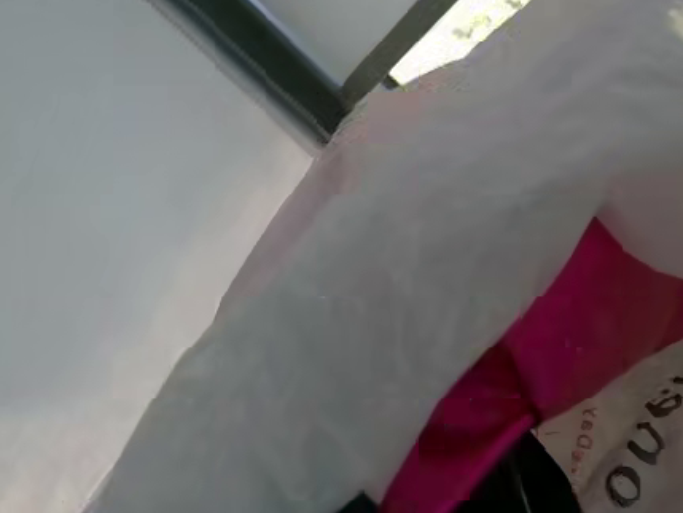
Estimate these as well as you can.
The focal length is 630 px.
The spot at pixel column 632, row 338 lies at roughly 79 mm from the camera.
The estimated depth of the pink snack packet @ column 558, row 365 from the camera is 74 mm.
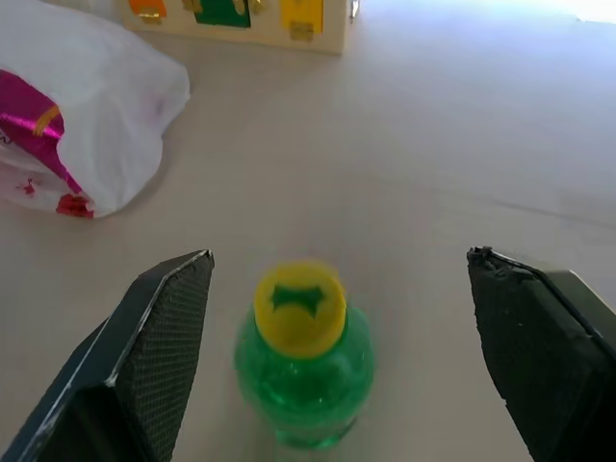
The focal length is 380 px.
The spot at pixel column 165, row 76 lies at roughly 370 mm from the camera.
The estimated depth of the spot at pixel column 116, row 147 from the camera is 304 mm.
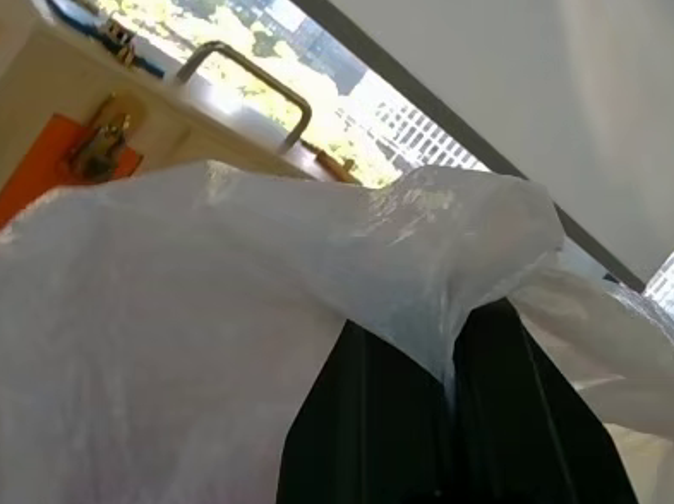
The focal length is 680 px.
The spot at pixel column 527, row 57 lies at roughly 986 mm from the camera.
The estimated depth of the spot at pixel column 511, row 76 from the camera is 993 mm.
